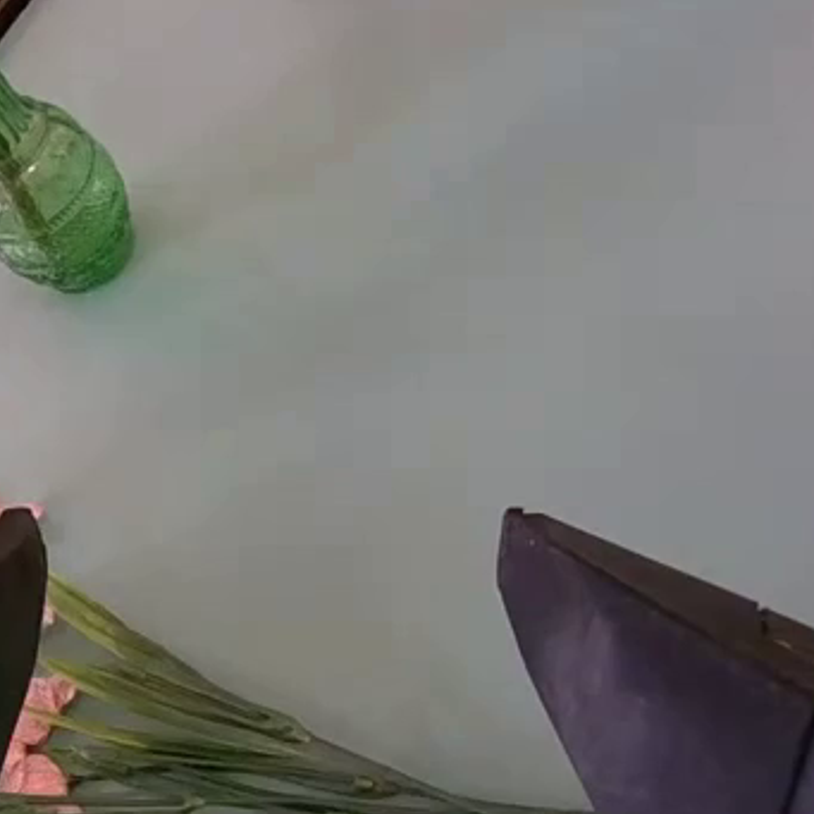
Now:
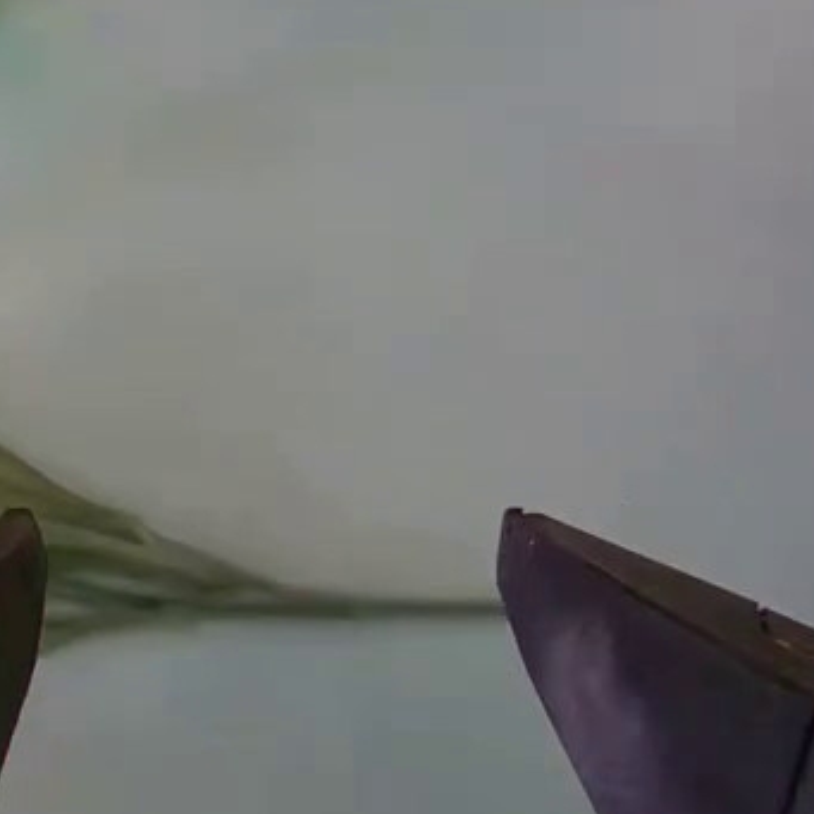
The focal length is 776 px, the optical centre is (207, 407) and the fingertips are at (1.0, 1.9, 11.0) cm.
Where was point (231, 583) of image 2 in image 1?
[392, 789]
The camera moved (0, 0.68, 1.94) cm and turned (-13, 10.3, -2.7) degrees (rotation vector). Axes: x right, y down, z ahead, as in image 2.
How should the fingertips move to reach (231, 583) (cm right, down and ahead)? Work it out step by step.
Match in image 1: (392, 789)
Lens distortion: small
Without the rotation = (392, 789) rotated by (13, -10.3, 2.7) degrees = (228, 587)
Parallax in y = 587 − 583 = 4 px, too small to triangulate
Estimated depth ≈ 25.3 cm
Right of the camera = (x − centre x) × depth ÷ focal length = (231 − 207) × 25.3 ÷ 776 = 0.8 cm
Down from the camera = (y − centre y) × depth ÷ focal length = (583 − 407) × 25.3 ÷ 776 = 5.7 cm
From the fingertips = (right, down, depth) − fingertips = (0.8, 5.7, 25.3) − (1.0, 1.9, 11.0) = (-0.2, 3.8, 14.3) cm
Between the fingers? no
